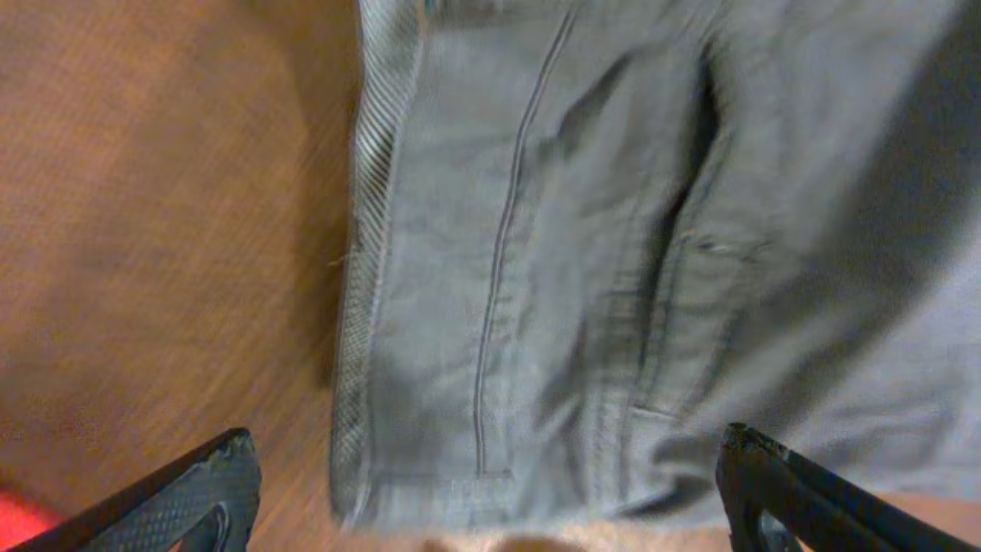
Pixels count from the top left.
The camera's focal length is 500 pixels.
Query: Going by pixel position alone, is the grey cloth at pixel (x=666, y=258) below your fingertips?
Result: No
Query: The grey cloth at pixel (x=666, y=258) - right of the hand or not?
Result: Yes
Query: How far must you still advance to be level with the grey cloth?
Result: 92 millimetres
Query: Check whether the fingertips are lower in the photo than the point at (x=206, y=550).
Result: No
